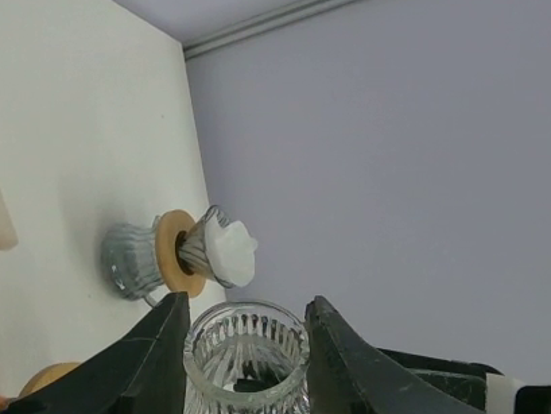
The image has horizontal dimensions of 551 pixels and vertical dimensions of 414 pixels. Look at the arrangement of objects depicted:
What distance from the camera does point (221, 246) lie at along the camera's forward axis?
658 mm

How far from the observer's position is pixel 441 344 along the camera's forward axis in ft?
3.155

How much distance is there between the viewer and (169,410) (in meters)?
0.105

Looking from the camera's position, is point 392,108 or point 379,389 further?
point 392,108

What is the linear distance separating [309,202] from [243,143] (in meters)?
0.185

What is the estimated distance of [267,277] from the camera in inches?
42.00

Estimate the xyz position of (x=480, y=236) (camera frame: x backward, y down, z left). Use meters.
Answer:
(-0.944, 0.053, -0.358)

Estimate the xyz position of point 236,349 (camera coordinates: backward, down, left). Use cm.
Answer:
(-14.2, 3.9, 1.1)

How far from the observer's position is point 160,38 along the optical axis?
39.24 inches

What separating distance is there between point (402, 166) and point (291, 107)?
244mm

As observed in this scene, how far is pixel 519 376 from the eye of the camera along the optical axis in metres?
0.918

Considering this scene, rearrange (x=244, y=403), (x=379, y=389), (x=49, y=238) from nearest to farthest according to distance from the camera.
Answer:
(x=379, y=389) < (x=244, y=403) < (x=49, y=238)

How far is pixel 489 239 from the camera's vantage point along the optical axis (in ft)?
3.081

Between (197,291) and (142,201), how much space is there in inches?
7.83

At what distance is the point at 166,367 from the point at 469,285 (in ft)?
3.046

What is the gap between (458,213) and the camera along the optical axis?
956 mm

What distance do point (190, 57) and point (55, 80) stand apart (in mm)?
471

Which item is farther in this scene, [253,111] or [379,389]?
[253,111]

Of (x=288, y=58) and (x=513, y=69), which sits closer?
(x=513, y=69)

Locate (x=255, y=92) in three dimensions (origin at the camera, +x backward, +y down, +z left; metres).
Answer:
(-1.081, -0.230, 0.043)

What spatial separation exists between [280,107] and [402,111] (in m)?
0.234

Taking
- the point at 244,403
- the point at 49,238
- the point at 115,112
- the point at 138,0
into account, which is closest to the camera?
the point at 244,403

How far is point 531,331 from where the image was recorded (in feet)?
3.000
